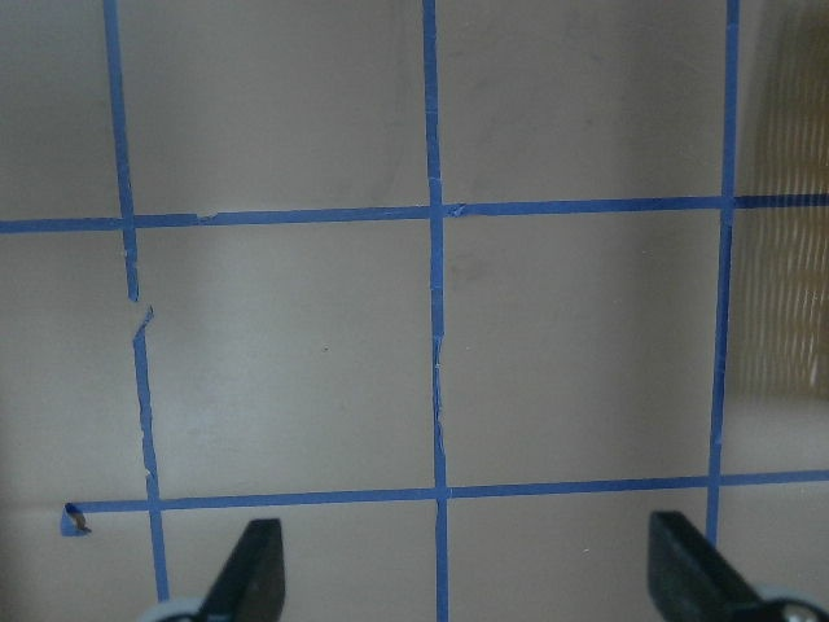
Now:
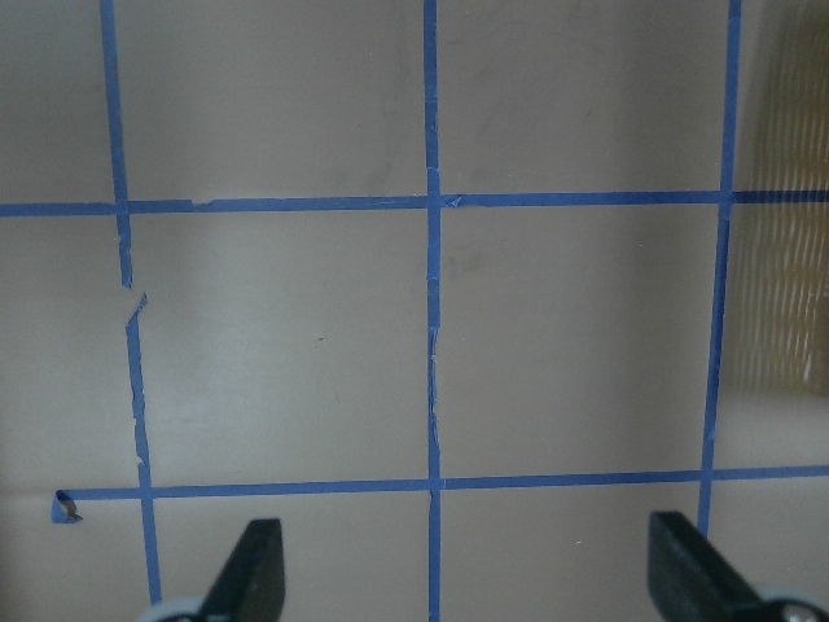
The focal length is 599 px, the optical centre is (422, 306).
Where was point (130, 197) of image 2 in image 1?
[136, 212]
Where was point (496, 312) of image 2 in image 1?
[500, 321]
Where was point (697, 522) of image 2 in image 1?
[704, 528]
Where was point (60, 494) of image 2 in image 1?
[69, 507]
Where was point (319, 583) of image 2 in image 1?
[327, 594]
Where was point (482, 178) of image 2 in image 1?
[484, 187]
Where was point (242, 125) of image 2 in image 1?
[246, 139]
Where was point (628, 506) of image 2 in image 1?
[636, 512]
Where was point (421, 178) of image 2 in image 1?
[423, 188]
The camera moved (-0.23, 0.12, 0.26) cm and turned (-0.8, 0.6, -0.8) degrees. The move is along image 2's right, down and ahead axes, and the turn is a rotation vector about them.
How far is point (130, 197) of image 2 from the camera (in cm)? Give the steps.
Match in image 1: (136, 212)
Lens distortion: small
Corrected for the turn = (136, 212) rotated by (0.8, -0.6, 0.8) degrees = (129, 199)
Shift in y = 199 − 197 = 2 px, too small to triangulate
Depth ≈ 46.8 cm
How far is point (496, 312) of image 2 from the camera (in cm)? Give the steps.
Match in image 1: (500, 321)
Lens distortion: small
Corrected for the turn = (500, 321) rotated by (0.8, -0.6, 0.8) degrees = (493, 314)
Shift in x = 493 − 496 = -3 px, too small to triangulate
Depth ≈ 49.6 cm
